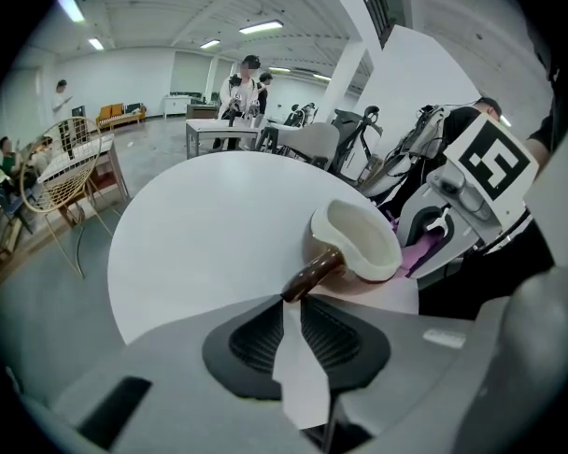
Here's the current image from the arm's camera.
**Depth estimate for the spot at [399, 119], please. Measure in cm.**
175.5 cm.

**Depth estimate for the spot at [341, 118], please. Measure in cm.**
144.7 cm.

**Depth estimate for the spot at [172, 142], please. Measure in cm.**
198.9 cm.

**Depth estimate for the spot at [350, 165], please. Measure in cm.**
173.2 cm.

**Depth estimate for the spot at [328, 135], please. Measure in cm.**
75.6 cm.

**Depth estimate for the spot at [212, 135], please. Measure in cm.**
102.3 cm.

